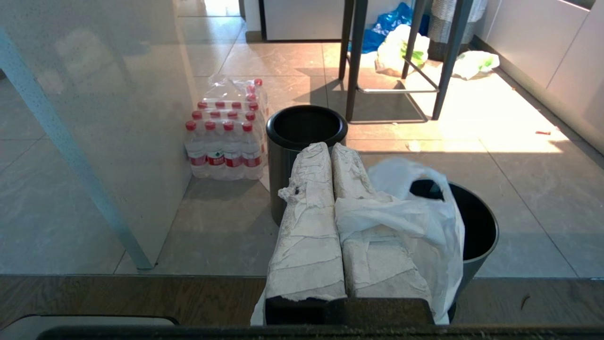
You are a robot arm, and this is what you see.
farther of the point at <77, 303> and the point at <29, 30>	The point at <77, 303>.
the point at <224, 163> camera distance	1.035 meters.
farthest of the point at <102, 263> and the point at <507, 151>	The point at <507, 151>.
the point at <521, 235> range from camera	0.905 meters.
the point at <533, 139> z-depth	1.270 meters.
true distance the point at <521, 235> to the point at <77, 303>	1.229 meters.
